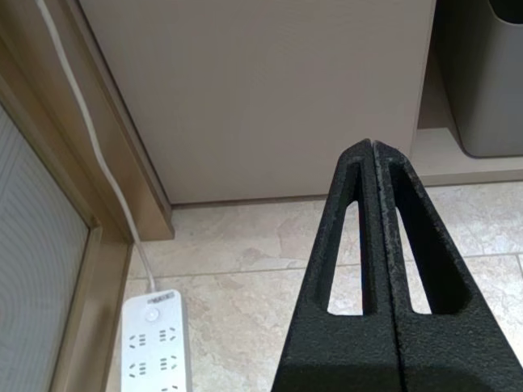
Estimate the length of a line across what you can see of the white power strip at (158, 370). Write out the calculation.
Real size ≈ 9.6 cm
Edge pixels: (122, 373), (189, 368)
Apparent size = √((189 − 122)² + (373 − 368)²) = 67 px
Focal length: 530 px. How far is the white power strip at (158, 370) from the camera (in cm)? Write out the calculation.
Depth = focal length × real size ÷ apparent size = 530 × 9.6 ÷ 67 = 75.9 cm
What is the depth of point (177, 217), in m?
0.944
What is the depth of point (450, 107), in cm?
102.0
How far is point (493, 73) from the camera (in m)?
0.779
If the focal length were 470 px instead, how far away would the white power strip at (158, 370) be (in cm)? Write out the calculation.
Depth = focal length × real size ÷ apparent size = 470 × 9.6 ÷ 67 = 67.3 cm
